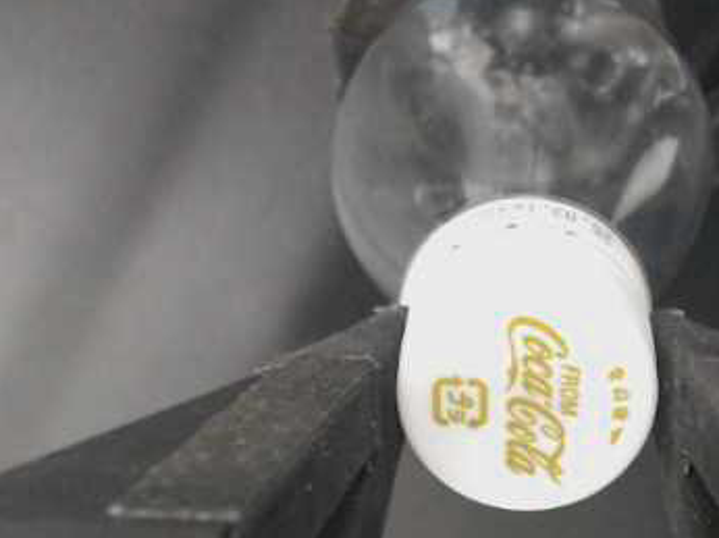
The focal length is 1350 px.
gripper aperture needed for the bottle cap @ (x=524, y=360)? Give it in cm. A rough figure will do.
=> 3 cm
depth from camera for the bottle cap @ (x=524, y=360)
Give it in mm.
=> 148 mm
